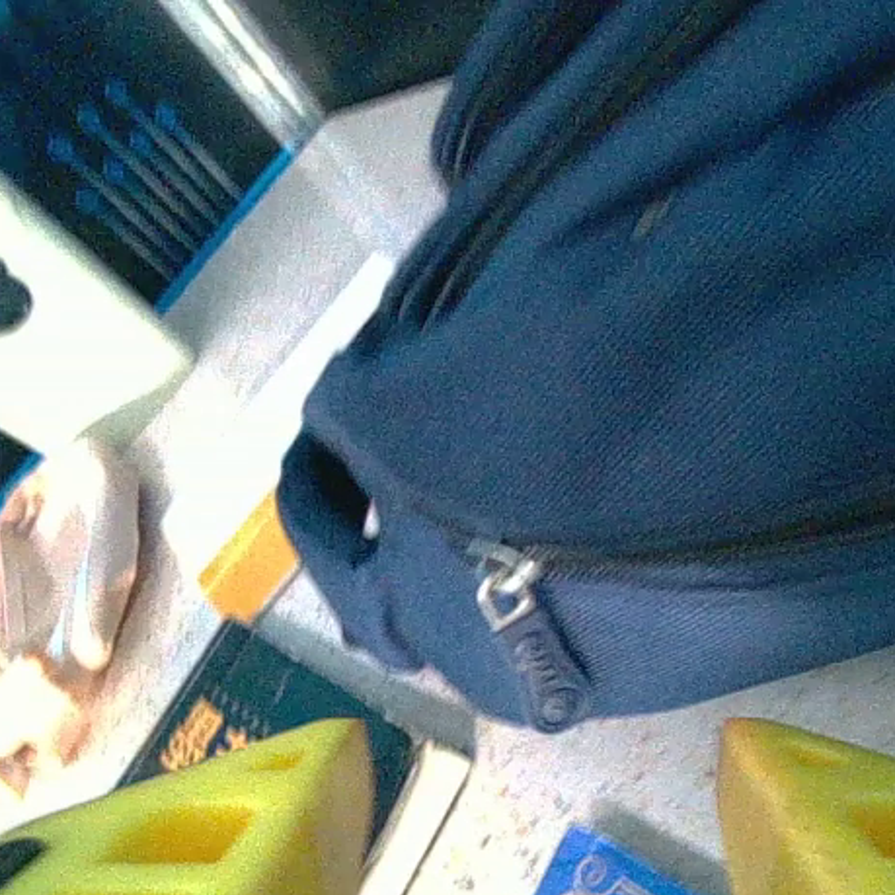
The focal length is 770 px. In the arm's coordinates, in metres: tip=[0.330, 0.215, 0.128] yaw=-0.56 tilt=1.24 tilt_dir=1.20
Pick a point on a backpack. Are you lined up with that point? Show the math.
Backpack: at (747, 381)
Where the gripper would land if it went straight down: below the image
Gap right in the image ≈ 0.037 m
Gap up in the image ≈ 0.041 m
Image right, in the arm's axes = (cos(yaw), sin(yaw)) = (cos(-0.56), sin(-0.56)) = (0.847, -0.531)
Image up, in the arm's axes = (-sin(yaw), cos(yaw)) = (0.531, 0.847)
Move = gap right × image right + gap up × image up = 0.037 × (0.847, -0.531) + 0.041 × (0.531, 0.847) = (0.053, 0.015) m
Target = tip + move = (0.330, 0.215) + (0.053, 0.015) = (0.383, 0.230) m
Length of the move = √(0.053² + 0.015²) = 0.055 m
Lined up (within 0.02 m)? 0.055 ≥ 0.02, so no
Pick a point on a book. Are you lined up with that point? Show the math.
Book: at (599, 892)
Where the gripper would land if it went straight down: below the image
Gap right in the image ≈ -0.042 m
Gap up in the image ≈ 0.013 m
Image right, in the arm's axes = (cos(yaw), sin(yaw)) = (cos(-0.56), sin(-0.56)) = (0.847, -0.531)
Image up, in the arm's axes = (-sin(yaw), cos(yaw)) = (0.531, 0.847)
Move = gap right × image right + gap up × image up = -0.042 × (0.847, -0.531) + 0.013 × (0.531, 0.847) = (-0.029, 0.033) m
Target = tip + move = (0.330, 0.215) + (-0.029, 0.033) = (0.301, 0.248) m
Length of the move = √((-0.029)² + 0.033²) = 0.044 m
Lined up (within 0.02 m)? 0.044 ≥ 0.02, so no
